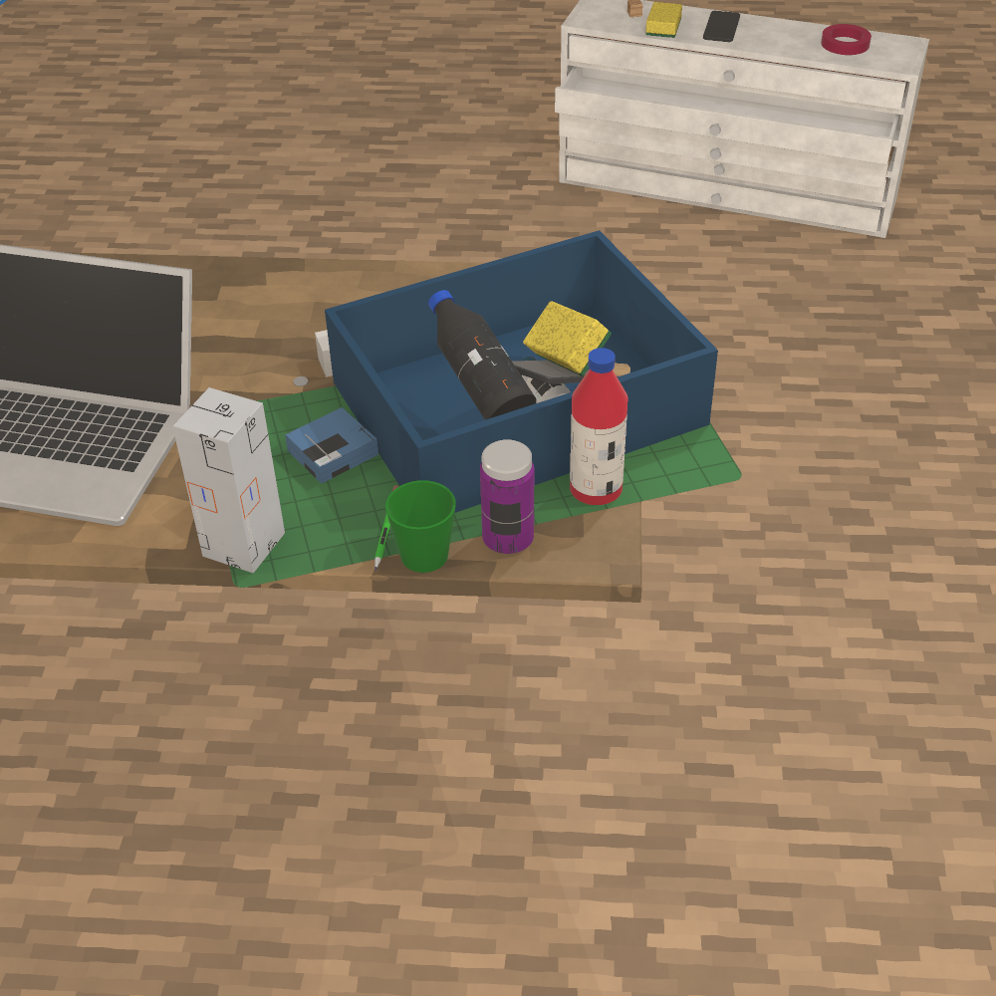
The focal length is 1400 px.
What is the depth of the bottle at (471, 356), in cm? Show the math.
True span: about 6.3 cm
Edge pixels: (452, 369), (497, 340)
Apparent span = sqrt((497 - 452)^2 + (369 - 340)^2) = 54 px
Distance from the camera = focal length * true span / apparent span = 1400 * 6.3 / 54 = 163.3 cm
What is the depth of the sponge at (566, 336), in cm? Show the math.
True span: about 7.0 cm
Edge pixels: (551, 360), (582, 314)
Apparent span = sqrt((582 - 551)^2 + (360 - 314)^2) = 55 px
Distance from the camera = focal length * true span / apparent span = 1400 * 7.0 / 55 = 178.2 cm
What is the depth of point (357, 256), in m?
3.48
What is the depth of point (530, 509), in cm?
159.9
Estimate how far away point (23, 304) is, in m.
1.82
